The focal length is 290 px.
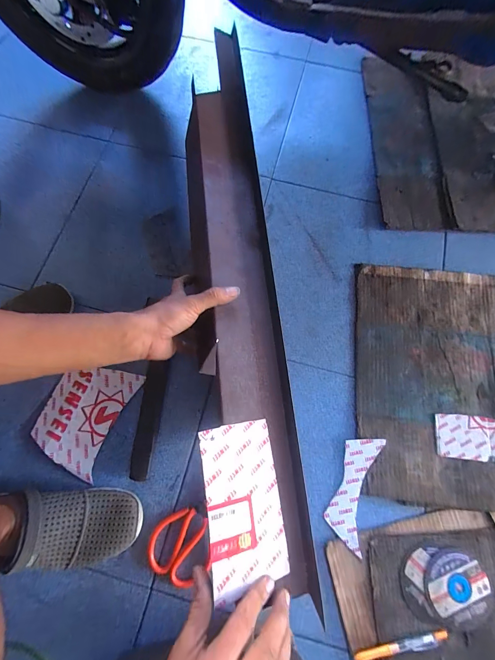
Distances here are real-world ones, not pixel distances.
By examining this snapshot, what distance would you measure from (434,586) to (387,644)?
4.17 inches

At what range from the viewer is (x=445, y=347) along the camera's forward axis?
55.5 centimetres

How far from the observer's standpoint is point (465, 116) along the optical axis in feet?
2.330

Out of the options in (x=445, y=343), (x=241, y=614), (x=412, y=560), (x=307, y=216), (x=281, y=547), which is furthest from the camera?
(x=307, y=216)

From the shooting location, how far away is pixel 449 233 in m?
0.620

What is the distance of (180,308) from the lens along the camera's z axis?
0.346 metres

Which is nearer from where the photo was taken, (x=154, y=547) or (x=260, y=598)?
(x=260, y=598)

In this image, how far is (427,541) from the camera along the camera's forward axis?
46.3 cm

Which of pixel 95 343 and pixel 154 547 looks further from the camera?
pixel 154 547

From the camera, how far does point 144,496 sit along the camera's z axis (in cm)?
48.0

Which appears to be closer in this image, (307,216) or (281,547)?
(281,547)

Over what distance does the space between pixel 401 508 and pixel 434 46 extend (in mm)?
739

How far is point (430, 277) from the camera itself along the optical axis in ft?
1.938

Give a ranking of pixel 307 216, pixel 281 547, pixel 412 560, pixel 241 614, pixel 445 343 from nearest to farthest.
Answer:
1. pixel 241 614
2. pixel 281 547
3. pixel 412 560
4. pixel 445 343
5. pixel 307 216

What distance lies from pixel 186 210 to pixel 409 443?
638mm

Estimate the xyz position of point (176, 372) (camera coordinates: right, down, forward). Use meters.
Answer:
(-0.129, 0.077, 0.530)

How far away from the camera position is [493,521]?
477 millimetres

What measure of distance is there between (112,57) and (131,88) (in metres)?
0.068

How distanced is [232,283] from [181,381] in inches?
9.20

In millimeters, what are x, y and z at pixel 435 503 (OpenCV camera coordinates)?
(311, 287, 483)

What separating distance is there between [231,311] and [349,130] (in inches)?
24.83

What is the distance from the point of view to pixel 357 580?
45.1 cm

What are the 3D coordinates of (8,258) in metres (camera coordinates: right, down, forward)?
(-0.496, -0.148, 0.605)
